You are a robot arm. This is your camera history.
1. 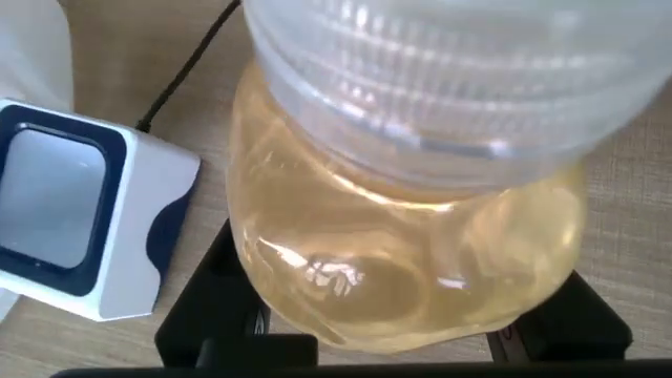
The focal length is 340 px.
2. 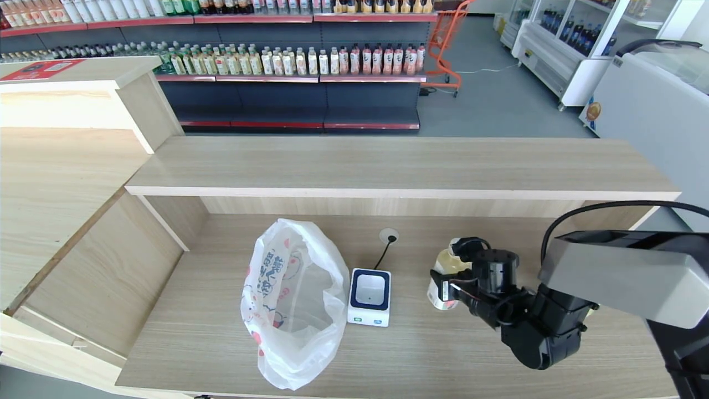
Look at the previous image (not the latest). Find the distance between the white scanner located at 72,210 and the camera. The white scanner located at 72,210 sits about 17.2 cm away.
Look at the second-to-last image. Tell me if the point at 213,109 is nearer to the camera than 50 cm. yes
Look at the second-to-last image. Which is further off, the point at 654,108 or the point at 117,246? Farther: the point at 654,108
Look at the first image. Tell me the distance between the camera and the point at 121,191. Its depth is about 16.2 cm.
